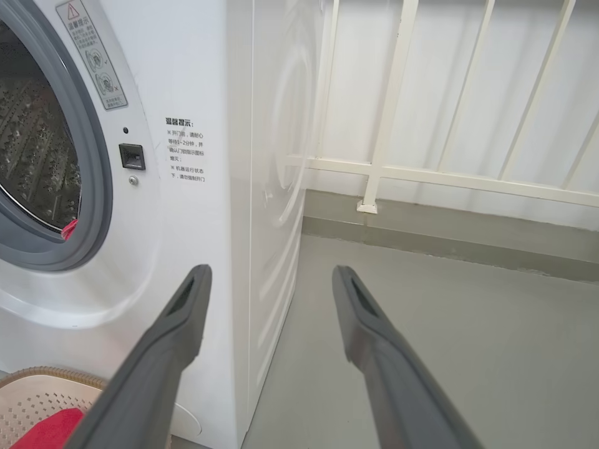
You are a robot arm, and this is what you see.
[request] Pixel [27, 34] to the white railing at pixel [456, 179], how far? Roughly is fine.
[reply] Just about 105 centimeters.
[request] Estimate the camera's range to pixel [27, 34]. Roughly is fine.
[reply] That's 21 centimeters.
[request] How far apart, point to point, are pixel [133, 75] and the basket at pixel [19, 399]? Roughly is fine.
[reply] About 48 centimeters.
